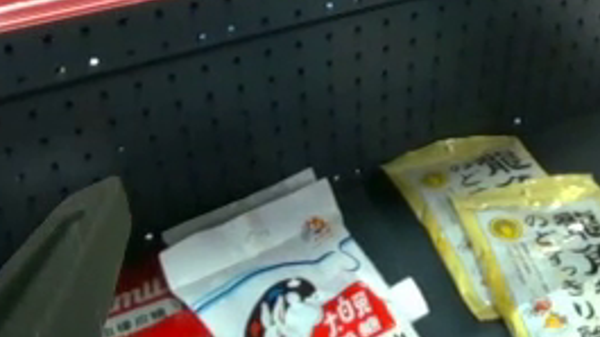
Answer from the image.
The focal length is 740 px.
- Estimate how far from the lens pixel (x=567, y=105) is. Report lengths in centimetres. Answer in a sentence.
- It's 72 centimeters away.
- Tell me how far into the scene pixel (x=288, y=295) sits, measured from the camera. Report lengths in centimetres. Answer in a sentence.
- It's about 53 centimeters away.
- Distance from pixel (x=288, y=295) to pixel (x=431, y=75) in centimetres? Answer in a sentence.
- I get 24 centimeters.
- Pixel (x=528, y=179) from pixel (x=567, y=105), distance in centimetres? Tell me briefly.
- Estimated: 13 centimeters.
